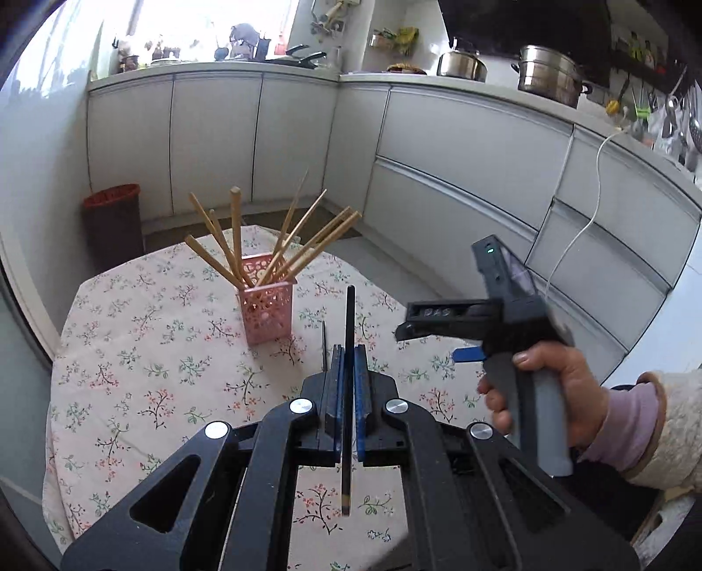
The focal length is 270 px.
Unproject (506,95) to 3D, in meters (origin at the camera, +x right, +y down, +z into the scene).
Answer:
(0.432, -0.533, 0.521)

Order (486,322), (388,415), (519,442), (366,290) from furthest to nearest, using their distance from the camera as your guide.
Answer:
(366,290), (486,322), (519,442), (388,415)

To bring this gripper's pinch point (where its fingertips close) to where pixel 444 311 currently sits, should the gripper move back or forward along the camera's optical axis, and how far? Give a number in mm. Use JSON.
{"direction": "forward", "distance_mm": 82}

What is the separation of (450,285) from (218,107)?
117.8cm

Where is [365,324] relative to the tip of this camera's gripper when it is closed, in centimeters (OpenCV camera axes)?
(2.2, 2.5, 29.8)

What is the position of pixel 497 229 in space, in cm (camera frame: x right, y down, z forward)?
(43.3, -17.0, 70.9)

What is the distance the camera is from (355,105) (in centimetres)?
103.8

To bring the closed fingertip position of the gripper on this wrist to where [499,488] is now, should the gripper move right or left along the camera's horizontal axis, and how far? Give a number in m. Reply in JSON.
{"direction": "right", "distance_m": 0.034}

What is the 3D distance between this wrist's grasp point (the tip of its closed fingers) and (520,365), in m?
0.13

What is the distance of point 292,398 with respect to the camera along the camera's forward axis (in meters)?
0.30

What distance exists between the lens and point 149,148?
76.9 centimetres

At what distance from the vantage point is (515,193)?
2.065 ft

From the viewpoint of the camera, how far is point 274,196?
130.0cm

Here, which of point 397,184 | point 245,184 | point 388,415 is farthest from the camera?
point 245,184

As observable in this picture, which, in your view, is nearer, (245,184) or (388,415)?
(388,415)

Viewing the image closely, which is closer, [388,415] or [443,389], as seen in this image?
[388,415]

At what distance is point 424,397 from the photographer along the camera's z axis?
330mm

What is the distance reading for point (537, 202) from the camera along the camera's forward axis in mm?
582

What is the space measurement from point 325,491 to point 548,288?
28.29 inches

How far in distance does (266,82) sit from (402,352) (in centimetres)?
120.1

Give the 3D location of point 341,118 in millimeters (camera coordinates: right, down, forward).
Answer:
(-49, -826, 1143)

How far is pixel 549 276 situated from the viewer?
23.29 inches

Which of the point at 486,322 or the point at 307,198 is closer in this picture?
the point at 486,322

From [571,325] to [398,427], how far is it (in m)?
0.77

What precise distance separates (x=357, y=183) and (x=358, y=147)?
0.17 meters

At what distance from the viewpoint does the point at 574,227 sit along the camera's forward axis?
506 mm

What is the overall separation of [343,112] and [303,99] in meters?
0.21
